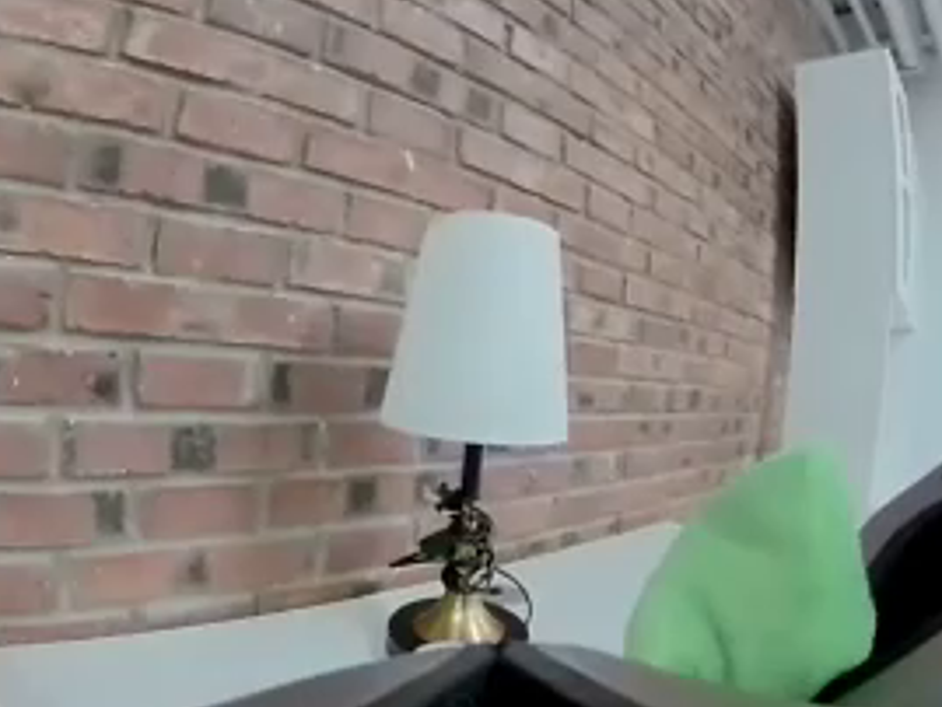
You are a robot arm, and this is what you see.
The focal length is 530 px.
Side to side, the width of the lamp shade is about 5.0in.
